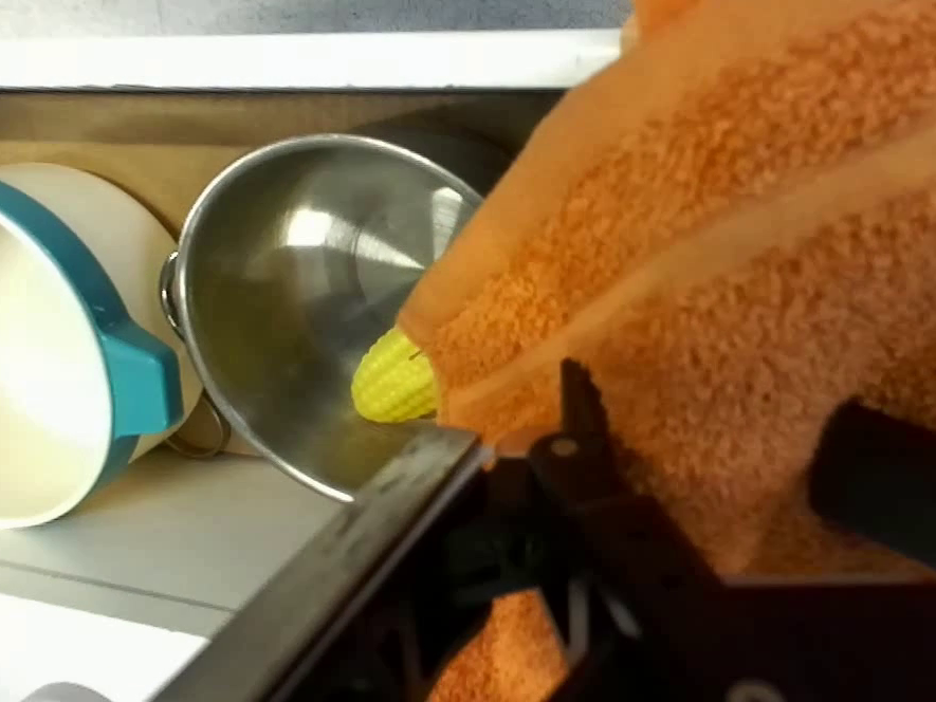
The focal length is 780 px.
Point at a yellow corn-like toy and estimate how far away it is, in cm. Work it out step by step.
Position in the image: (395, 393)
Edges: (382, 335), (399, 420)
Apparent size = sqrt((399 - 382)^2 + (420 - 335)^2) = 87 px
True size: about 3.0 cm
Distance = focal length * true size / apparent size = 780 * 3.0 / 87 = 26.9 cm
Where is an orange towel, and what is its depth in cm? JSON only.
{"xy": [760, 233], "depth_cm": 12.8}
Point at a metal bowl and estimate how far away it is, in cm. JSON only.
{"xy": [324, 222], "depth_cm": 26.3}
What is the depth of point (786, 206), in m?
0.126
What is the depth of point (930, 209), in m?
0.121
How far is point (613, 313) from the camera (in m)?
0.138
